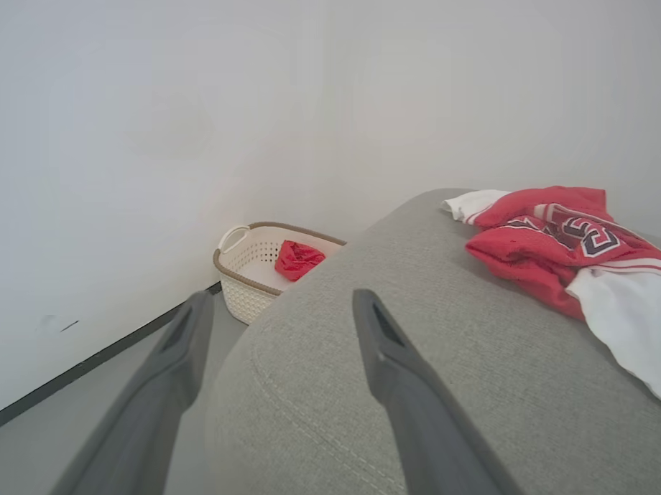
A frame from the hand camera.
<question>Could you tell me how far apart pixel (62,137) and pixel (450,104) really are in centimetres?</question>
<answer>71.4 cm</answer>
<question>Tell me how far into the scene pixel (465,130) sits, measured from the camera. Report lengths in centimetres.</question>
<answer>74.8 cm</answer>
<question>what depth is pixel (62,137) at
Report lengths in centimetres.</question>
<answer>50.3 cm</answer>
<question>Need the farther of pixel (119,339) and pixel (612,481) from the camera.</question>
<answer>pixel (119,339)</answer>
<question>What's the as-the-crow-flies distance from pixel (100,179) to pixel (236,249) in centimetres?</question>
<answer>33.1 cm</answer>
